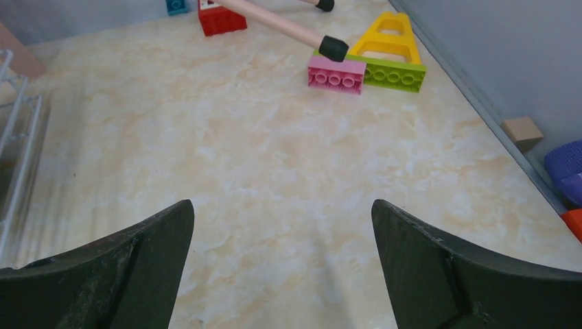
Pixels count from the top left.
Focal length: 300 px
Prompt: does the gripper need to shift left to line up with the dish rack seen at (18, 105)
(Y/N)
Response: Y

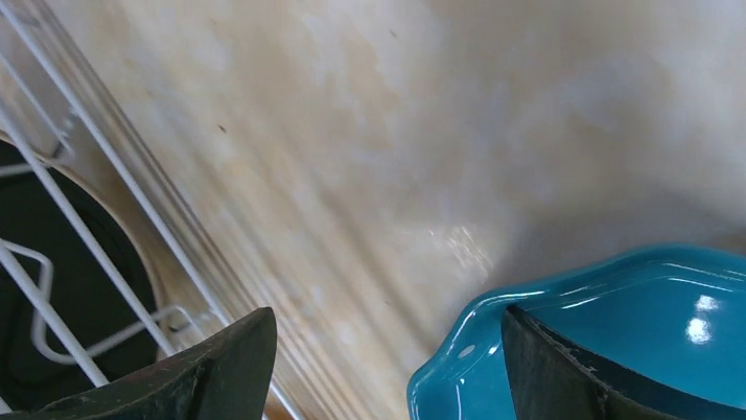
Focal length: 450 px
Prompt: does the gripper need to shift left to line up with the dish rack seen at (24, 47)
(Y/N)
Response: Y

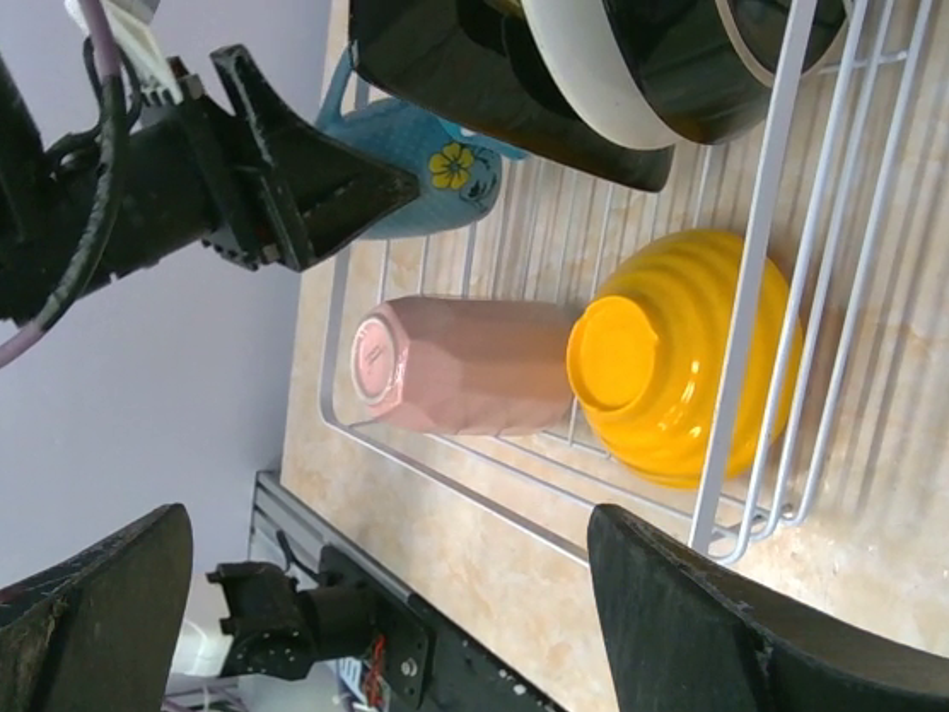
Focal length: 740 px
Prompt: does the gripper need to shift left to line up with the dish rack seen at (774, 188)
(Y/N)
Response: N

